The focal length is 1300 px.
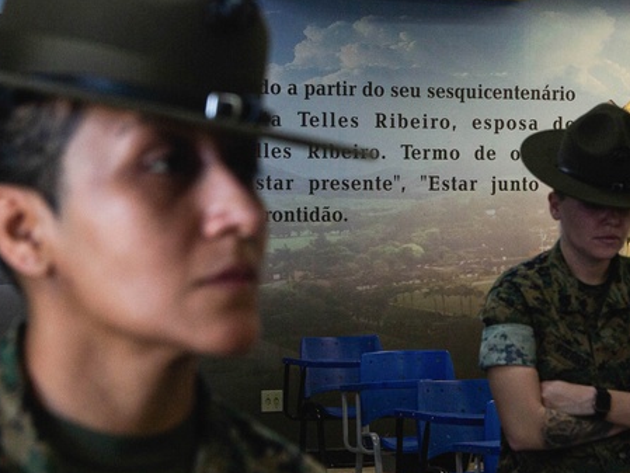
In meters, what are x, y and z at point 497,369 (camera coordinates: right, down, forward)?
(0.40, 0.30, 2.87)

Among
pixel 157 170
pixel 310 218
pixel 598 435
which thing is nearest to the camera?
pixel 157 170

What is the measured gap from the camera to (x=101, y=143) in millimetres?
841

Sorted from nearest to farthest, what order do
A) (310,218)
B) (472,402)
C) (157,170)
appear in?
1. (157,170)
2. (472,402)
3. (310,218)

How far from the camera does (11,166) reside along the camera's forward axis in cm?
87

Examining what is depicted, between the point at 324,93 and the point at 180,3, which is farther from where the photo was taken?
the point at 324,93

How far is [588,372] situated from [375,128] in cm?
621

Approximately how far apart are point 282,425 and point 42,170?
26.5ft

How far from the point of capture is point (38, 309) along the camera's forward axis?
2.90 feet

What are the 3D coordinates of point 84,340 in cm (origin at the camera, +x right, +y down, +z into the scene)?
(-15, 7, 86)

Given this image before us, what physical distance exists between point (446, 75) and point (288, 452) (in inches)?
324

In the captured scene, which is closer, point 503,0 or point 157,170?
point 157,170

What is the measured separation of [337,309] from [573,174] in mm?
5971

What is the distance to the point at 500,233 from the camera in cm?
912

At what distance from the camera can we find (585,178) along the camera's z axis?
2.91 meters

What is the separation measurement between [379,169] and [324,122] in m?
0.49

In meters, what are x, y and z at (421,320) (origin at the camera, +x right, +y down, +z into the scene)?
(0.74, 0.58, 8.98)

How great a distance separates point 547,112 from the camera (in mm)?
9190

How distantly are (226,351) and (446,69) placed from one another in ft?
27.4

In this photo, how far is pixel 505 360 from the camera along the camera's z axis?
286cm

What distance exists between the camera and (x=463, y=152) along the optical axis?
908 cm

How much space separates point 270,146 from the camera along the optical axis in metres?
8.57

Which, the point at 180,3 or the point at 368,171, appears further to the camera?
the point at 368,171
